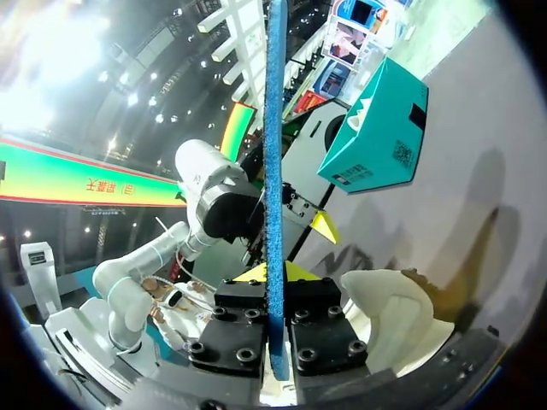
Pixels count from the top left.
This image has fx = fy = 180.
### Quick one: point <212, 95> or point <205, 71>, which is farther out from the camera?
Point <212, 95>.

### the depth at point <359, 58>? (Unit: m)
4.66 meters.

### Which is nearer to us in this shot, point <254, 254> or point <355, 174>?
Point <254, 254>.

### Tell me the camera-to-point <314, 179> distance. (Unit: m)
2.61 meters.

